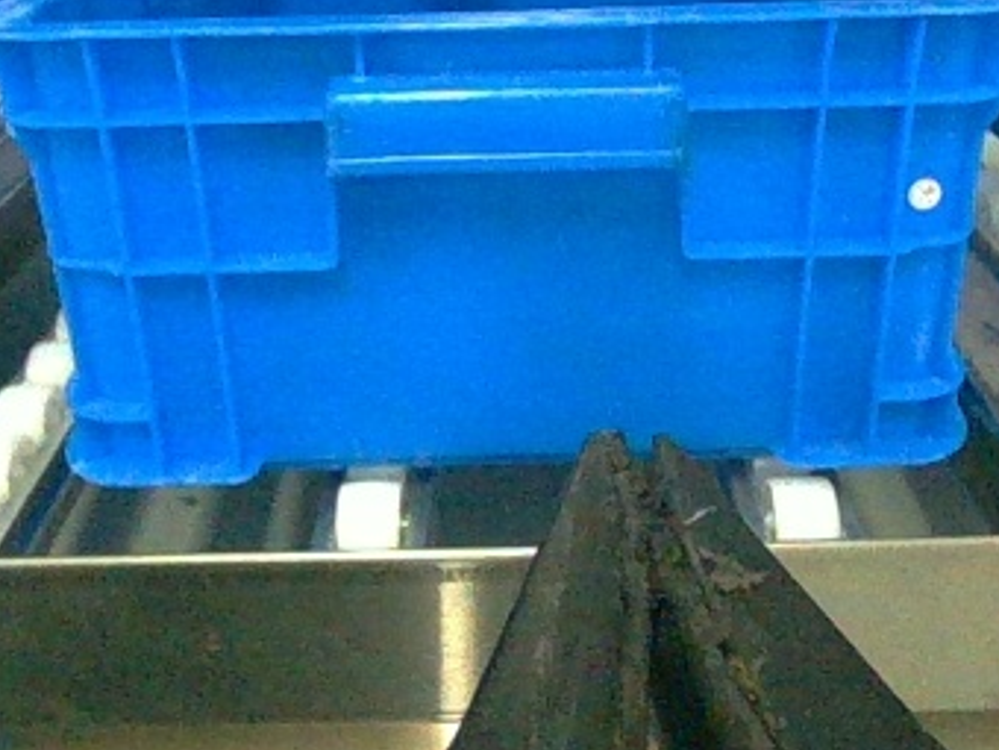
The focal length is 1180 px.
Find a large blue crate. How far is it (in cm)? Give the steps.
Pixel: (439, 157)
Endpoints: (37, 175), (980, 150)
Span in the image = √((980 − 37)² + (175 − 150)²) = 943 px
Real span ≈ 28.7 cm
Depth = focal length × real span / span in the image = 1180 × 28.7 / 943 = 35.9 cm
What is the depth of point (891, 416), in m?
0.395
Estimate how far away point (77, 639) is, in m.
0.355
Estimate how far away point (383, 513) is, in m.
0.392
